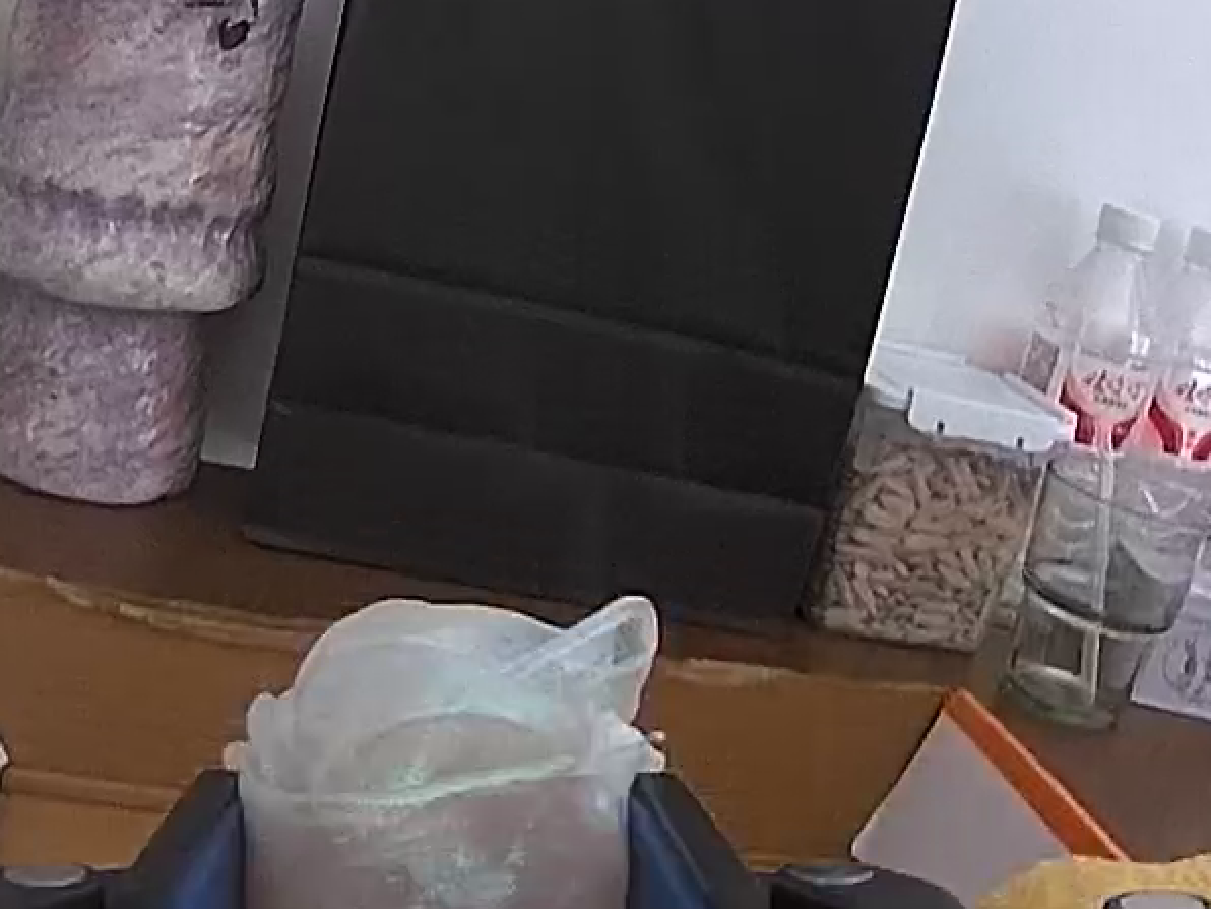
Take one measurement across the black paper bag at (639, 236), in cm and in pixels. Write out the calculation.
Actual size ~ 24.9 cm
Edge pixels: (316, 163), (883, 292)
Apparent size = sqrt((883 - 316)**2 + (292 - 163)**2) = 581 px
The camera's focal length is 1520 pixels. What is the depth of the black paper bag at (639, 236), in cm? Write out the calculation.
Depth = focal length * actual size / apparent size = 1520 * 24.9 / 581 = 65.1 cm
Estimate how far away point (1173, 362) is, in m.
0.737
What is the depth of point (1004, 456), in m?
0.674
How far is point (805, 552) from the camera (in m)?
0.678
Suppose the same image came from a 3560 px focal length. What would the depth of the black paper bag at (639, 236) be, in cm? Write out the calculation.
Depth = focal length * actual size / apparent size = 3560 * 24.9 / 581 = 152.6 cm
